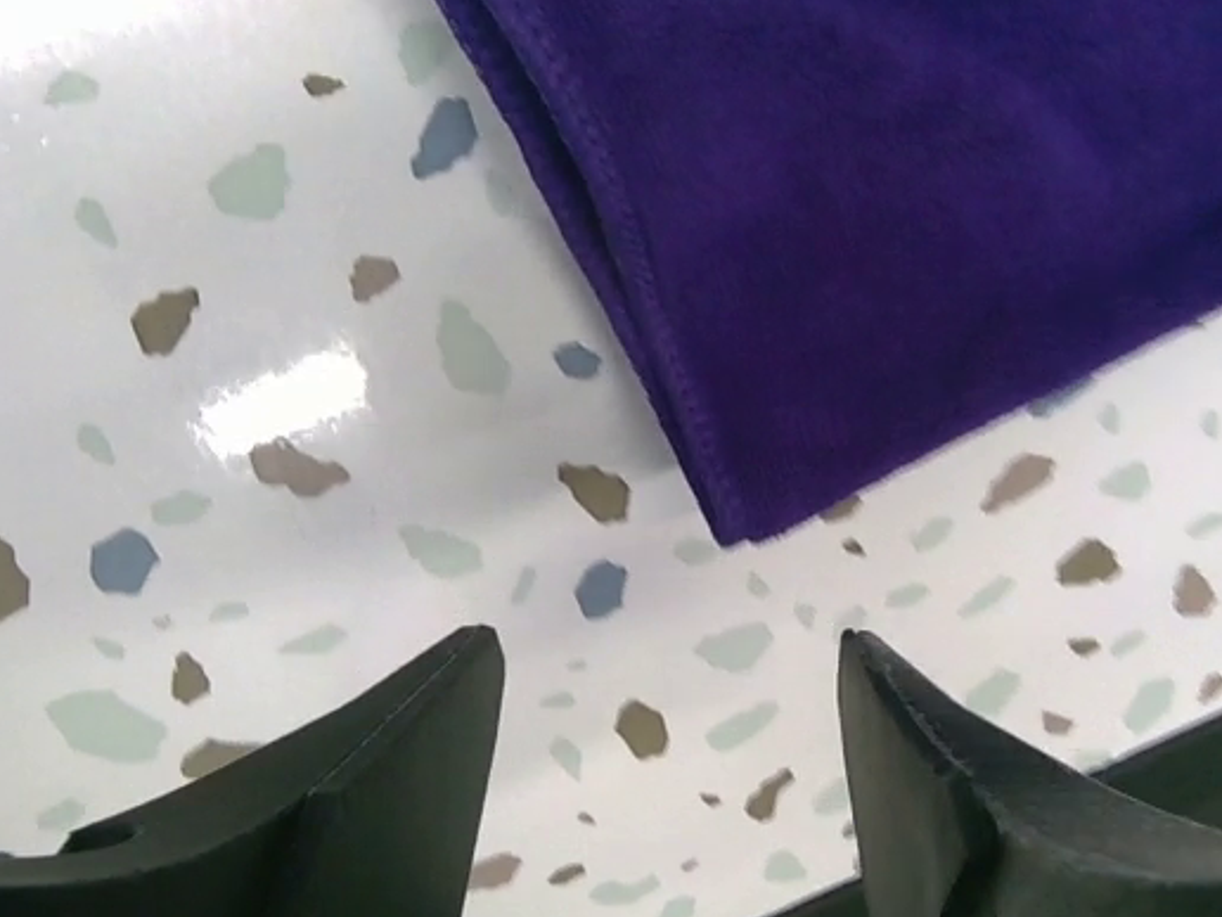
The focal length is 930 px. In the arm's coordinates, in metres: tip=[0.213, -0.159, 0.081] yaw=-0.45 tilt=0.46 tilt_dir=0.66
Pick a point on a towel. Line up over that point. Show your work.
Towel: at (877, 174)
Going straight down, the gripper lands at: (612, 479)
Gap right in the image ≈ 0.053 m
Gap up in the image ≈ 0.065 m
Image right, in the arm's axes = (cos(yaw), sin(yaw)) = (cos(-0.45), sin(-0.45)) = (0.900, -0.435)
Image up, in the arm's axes = (-sin(yaw), cos(yaw)) = (0.435, 0.900)
Move = gap right × image right + gap up × image up = 0.053 × (0.900, -0.435) + 0.065 × (0.435, 0.900) = (0.076, 0.035) m
New position = tip + move = (0.213, -0.159) + (0.076, 0.035) = (0.289, -0.124) m
Distance to move = √(0.076² + 0.035²) = 0.084 m
Lined up before the move (within 0.02 m)? 0.084 ≥ 0.02, so no
